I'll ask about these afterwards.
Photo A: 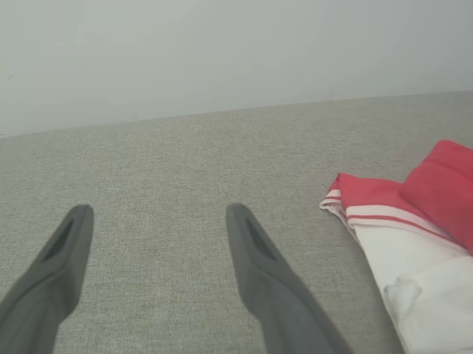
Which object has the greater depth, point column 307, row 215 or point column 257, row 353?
point column 307, row 215

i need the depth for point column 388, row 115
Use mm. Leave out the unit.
430

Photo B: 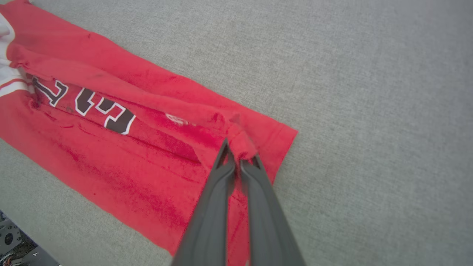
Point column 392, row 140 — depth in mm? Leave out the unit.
154

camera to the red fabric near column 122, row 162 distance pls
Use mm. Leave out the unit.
166

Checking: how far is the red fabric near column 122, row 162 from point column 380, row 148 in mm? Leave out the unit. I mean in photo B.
233

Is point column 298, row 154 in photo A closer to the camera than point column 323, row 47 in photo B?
No.

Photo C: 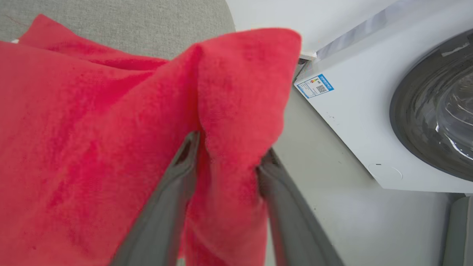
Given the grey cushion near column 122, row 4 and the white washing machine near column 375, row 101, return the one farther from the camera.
white washing machine

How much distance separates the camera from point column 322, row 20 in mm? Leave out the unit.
564

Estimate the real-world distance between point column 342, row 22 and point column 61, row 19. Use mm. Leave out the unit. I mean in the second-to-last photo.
350

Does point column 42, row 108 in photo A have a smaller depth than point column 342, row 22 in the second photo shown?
No.

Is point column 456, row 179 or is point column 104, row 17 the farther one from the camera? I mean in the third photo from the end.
point column 104, row 17

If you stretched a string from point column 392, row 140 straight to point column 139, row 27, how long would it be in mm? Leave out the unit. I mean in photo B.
294

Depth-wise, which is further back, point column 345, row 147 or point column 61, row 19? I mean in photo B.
point column 61, row 19

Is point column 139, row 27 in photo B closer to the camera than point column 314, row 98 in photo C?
Yes.

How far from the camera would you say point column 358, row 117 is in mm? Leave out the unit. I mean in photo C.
684

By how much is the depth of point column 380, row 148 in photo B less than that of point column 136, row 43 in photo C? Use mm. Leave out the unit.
28

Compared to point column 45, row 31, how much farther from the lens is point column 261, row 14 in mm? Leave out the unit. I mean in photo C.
382

